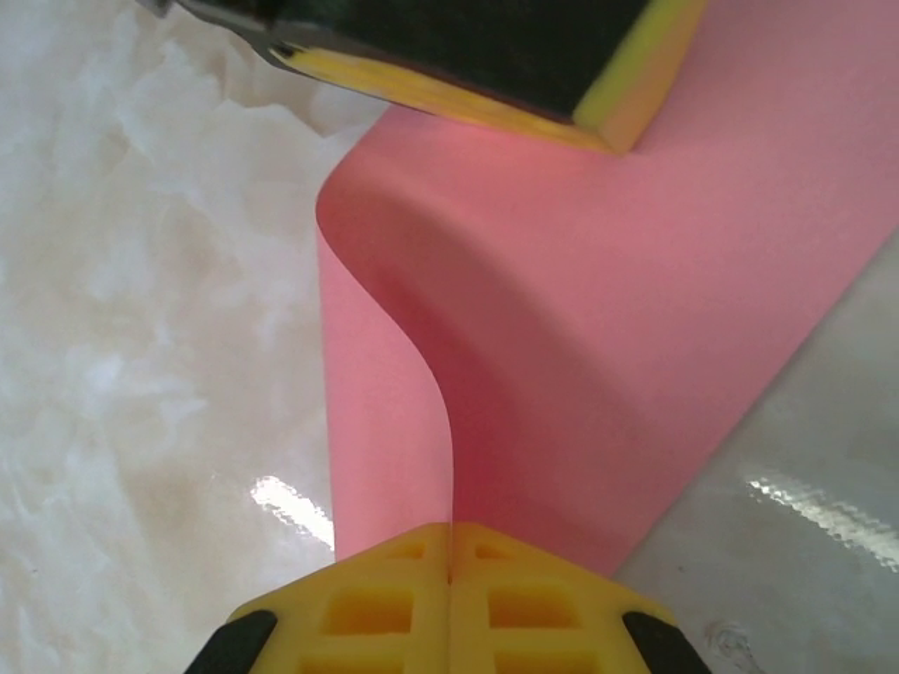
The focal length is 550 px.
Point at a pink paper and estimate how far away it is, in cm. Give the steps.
Location: (597, 308)
Edge pixels: (323, 285), (846, 285)
Apparent span = 846 - 323 = 523 px
Real span ≈ 10.4 cm
Depth = focal length × real span / apparent span = 550 × 10.4 / 523 = 10.9 cm
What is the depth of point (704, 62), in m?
0.105
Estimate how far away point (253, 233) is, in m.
0.137
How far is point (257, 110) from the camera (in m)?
0.140
